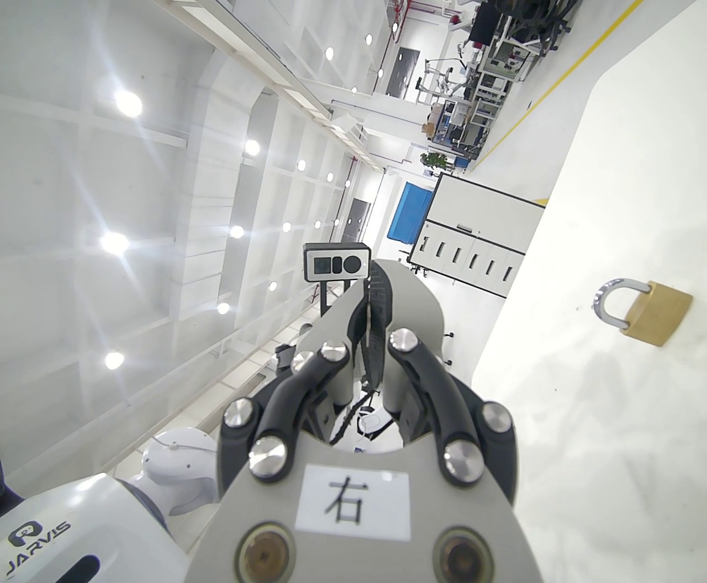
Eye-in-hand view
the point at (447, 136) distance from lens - 5.4 m
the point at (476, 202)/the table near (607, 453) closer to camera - The table near (607, 453)
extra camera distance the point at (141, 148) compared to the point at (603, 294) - 2.3 m
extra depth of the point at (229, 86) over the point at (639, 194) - 2.7 m
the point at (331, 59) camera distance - 4.4 m
